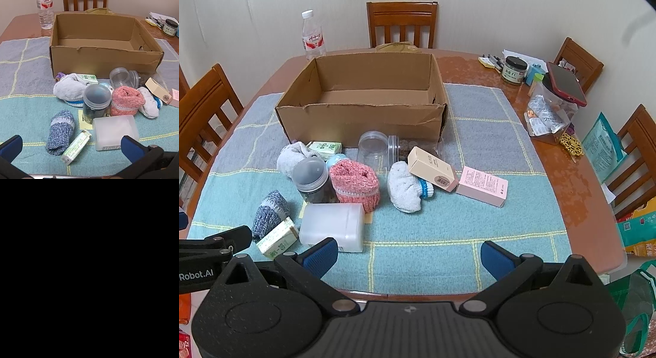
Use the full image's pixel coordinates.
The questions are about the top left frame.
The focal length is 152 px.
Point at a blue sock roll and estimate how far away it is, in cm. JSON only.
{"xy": [60, 135], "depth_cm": 25.1}
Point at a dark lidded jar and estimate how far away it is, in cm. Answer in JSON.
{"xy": [97, 100], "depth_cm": 27.3}
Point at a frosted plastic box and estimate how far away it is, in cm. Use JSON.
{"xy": [115, 131], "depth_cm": 26.9}
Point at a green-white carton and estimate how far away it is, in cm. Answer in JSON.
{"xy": [76, 146], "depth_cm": 24.6}
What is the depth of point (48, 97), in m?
0.367
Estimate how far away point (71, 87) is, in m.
0.312
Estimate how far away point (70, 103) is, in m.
0.345
